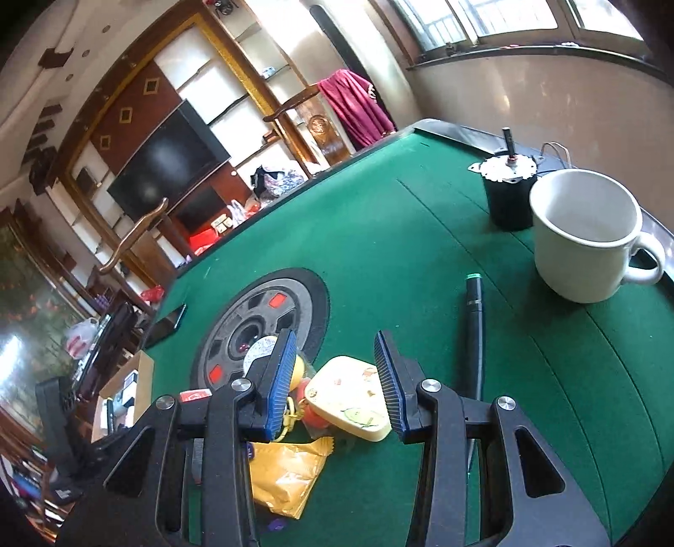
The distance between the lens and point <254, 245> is 50.2 centimeters.
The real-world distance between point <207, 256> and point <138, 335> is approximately 233.6 centimeters.
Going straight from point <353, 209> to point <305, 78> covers 177.9 centimeters.
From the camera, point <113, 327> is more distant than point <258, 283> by 89.5 centimeters.
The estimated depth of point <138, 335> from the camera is 211.6 centimeters.
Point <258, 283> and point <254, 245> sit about 15.0 centimeters from each other.
